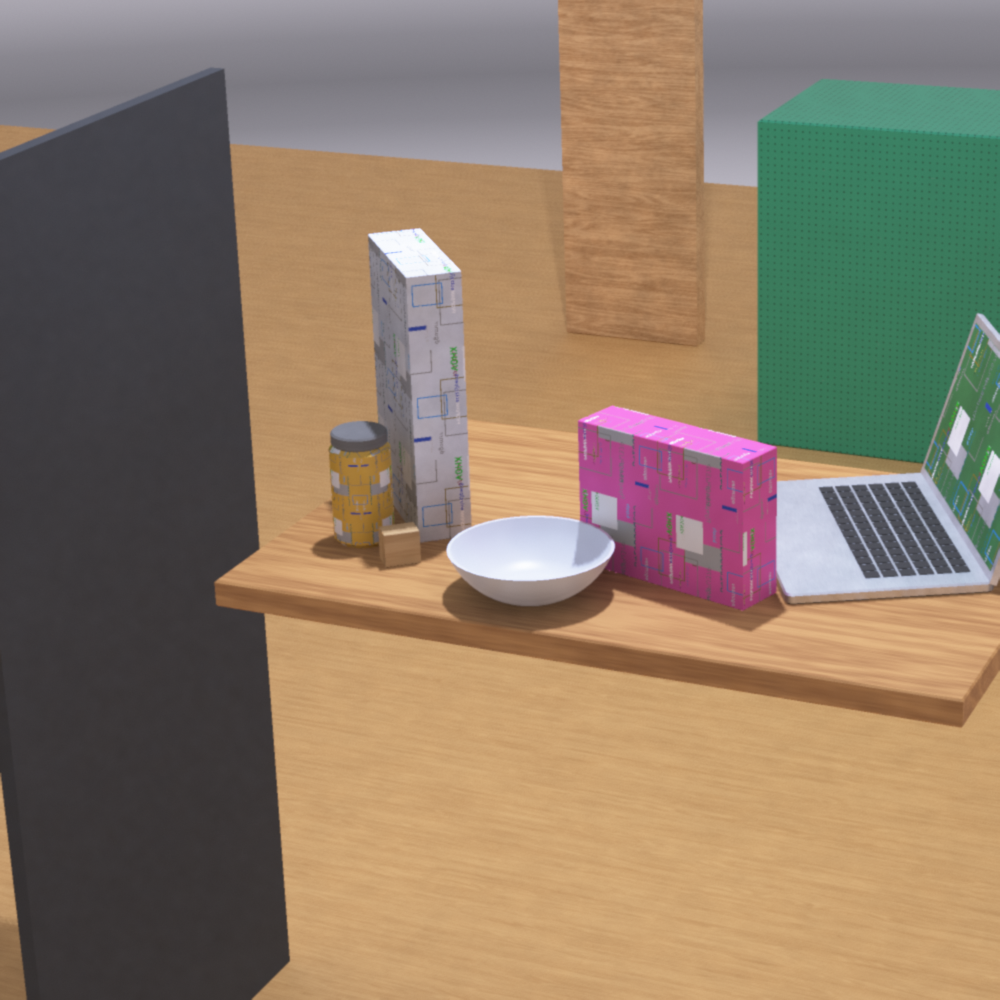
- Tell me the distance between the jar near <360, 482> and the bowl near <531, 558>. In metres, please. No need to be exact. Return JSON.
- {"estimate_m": 0.2}
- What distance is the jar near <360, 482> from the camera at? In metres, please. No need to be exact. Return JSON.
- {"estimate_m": 2.9}
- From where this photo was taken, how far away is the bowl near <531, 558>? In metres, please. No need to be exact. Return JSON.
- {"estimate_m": 2.8}
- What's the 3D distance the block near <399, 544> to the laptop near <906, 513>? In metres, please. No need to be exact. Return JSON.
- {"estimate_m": 0.6}
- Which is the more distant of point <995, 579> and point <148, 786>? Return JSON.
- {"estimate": "point <148, 786>"}
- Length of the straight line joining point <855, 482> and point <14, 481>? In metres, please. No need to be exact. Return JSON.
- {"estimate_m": 1.0}
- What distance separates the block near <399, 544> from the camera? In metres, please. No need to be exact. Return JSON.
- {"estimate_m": 2.8}
